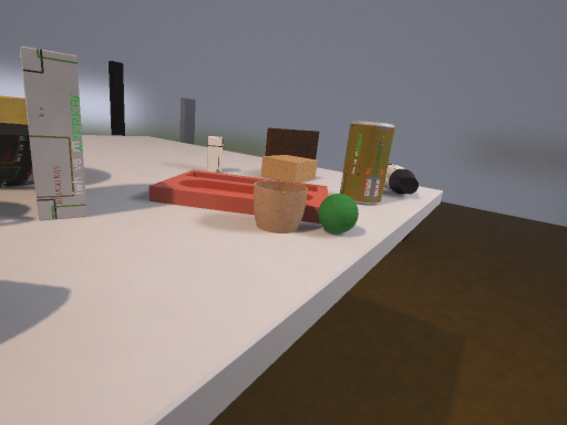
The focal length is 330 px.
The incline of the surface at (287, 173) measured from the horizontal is 90°.
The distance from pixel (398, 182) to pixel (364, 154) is 14.9cm.
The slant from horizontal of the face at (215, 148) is 90°.
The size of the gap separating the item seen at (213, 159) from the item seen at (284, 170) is 7.7cm.
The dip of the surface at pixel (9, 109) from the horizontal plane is 90°.
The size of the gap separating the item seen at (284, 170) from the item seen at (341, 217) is 24.5cm.
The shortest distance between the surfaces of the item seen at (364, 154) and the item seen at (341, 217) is 13.2cm.
